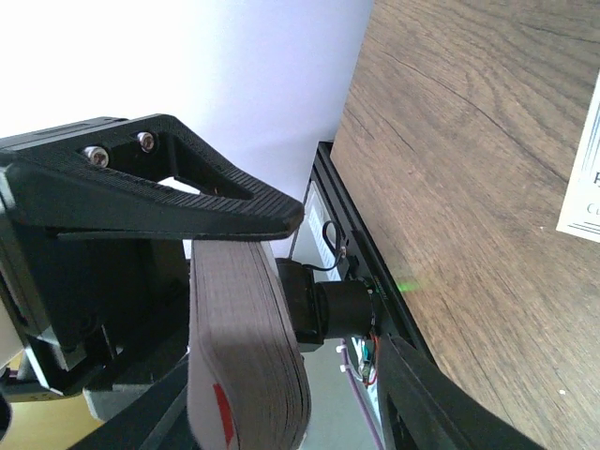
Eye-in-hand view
Input: From where this photo was taken, how far away is the surface at 559,225?
Output: 0.19 metres
Input: Can you measure the surface at 132,286 to the surface at 559,225?
Output: 0.21 metres
Input: If I'm looking through this camera, how far away is the surface at 297,28?
Output: 0.49 metres
Input: how much behind the surface at 430,190 is the surface at 211,73
Output: 0.18 metres
Input: Check whether the distance from the camera to the surface at 330,30 is below 0.2 metres. (Y/N)
Output: N
Input: How far off is the surface at 306,127 from whoever took this picture?
Output: 0.60 metres
Input: How far is the surface at 132,286 from me, looking through this camera?
Output: 0.15 metres
Input: Estimate the true distance between the surface at 306,127 and the surface at 330,30.
Output: 0.15 metres
